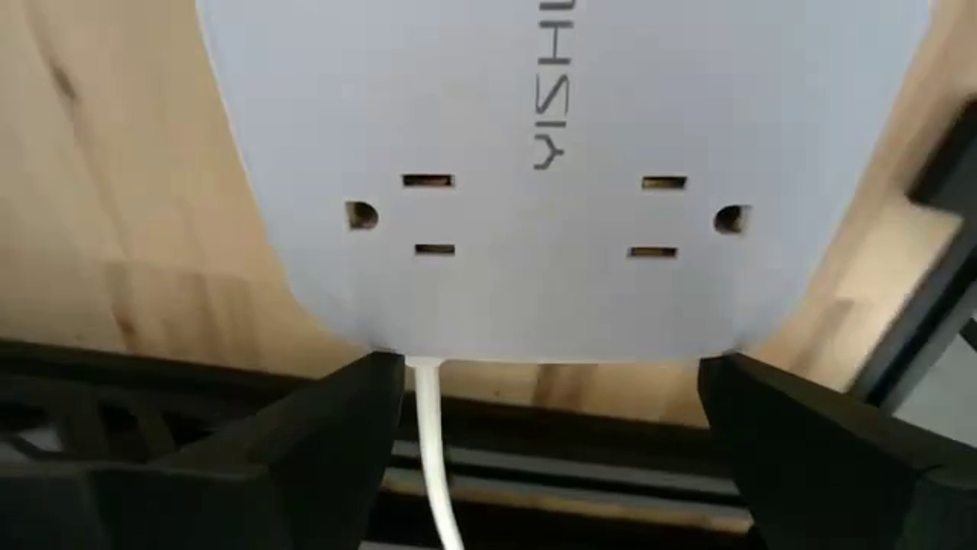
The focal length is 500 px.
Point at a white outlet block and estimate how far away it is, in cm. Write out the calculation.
Position in the image: (582, 121)
Endpoints: (251, 181), (858, 181)
Apparent size = 858 - 251 = 607 px
True size ~ 9.4 cm
Depth = focal length * true size / apparent size = 500 * 9.4 / 607 = 7.7 cm
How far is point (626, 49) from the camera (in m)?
0.07
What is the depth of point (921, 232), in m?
0.13
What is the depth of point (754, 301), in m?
0.09
